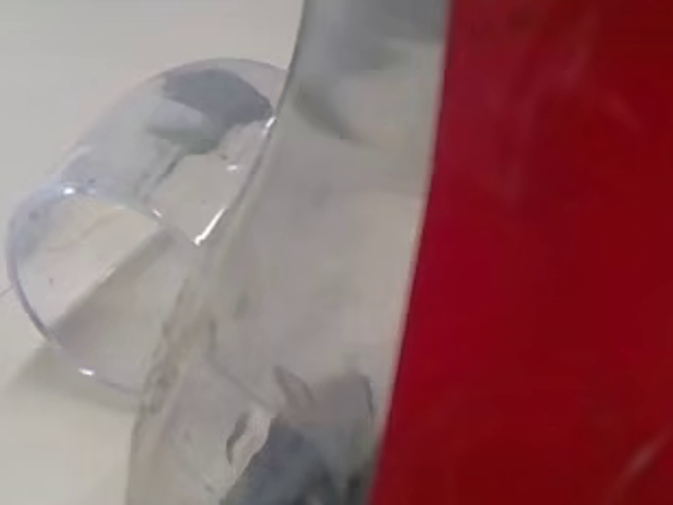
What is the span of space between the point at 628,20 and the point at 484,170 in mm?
35

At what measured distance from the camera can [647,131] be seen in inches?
4.98

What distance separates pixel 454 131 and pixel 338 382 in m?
0.041

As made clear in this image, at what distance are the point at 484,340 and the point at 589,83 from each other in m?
0.044

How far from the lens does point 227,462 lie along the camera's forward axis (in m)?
0.120

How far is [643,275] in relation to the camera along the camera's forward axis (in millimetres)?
118

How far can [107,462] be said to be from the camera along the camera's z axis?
206 mm

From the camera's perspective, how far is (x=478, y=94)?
13.0cm

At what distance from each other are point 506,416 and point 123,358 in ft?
0.504

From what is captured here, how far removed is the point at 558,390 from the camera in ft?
0.345

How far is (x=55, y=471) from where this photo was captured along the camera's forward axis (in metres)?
0.205

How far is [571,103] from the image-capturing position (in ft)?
0.409

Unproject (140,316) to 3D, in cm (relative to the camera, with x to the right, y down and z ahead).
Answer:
(-5.5, 1.9, 24.6)

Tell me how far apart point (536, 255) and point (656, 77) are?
38mm

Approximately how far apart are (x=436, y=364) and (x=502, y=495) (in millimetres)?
21

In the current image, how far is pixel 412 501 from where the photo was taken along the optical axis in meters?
0.095

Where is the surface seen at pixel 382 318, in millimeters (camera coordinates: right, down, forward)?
(7, 10, 130)

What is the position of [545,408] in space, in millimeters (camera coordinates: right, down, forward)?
(26, 19, 103)
